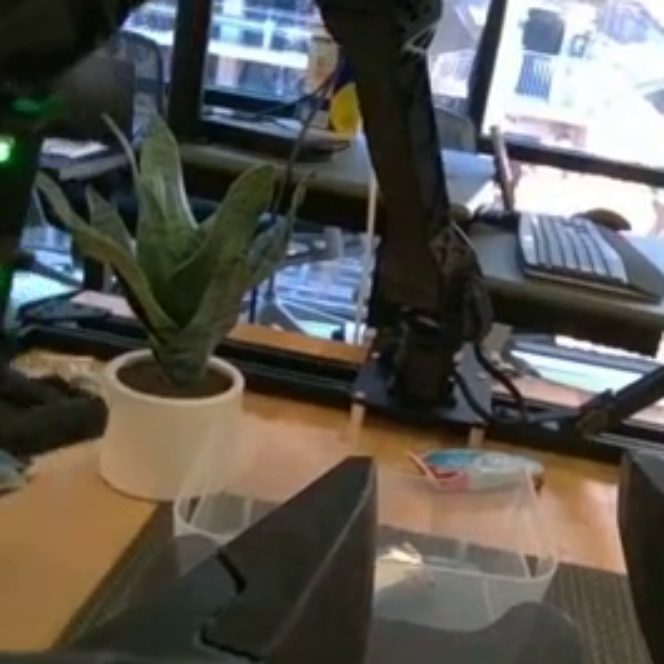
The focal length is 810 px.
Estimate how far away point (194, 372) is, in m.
0.563
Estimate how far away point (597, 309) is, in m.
1.033
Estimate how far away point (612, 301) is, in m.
1.041
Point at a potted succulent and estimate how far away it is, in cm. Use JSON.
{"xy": [186, 264], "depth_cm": 50.0}
